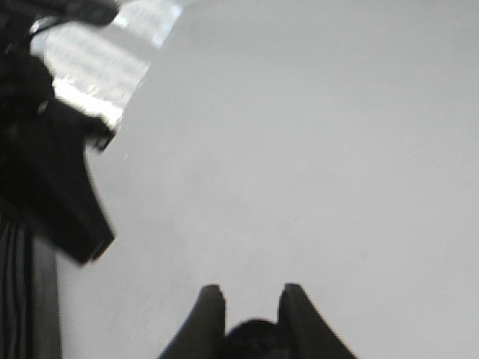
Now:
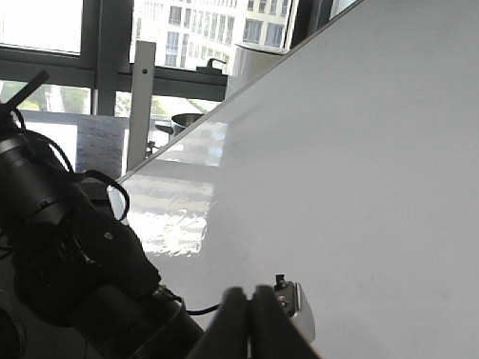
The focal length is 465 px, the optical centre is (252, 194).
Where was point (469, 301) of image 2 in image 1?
[388, 271]
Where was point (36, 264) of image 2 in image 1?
moved
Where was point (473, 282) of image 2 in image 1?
[398, 254]
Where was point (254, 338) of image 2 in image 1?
on the gripper
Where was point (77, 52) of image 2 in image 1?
out of view
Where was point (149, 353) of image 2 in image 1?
moved
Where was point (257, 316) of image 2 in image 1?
on the gripper
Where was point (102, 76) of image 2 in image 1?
out of view
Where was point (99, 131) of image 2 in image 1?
out of view
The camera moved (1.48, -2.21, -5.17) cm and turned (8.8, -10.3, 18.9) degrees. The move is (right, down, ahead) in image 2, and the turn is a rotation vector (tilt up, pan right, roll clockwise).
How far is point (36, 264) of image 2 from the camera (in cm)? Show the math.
Match in image 1: it moved, so can't triangulate
Depth by eye: about 28.5 cm
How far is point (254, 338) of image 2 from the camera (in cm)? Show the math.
Match in image 1: it moves with the camera, so can't triangulate
Depth by eye: about 9.2 cm
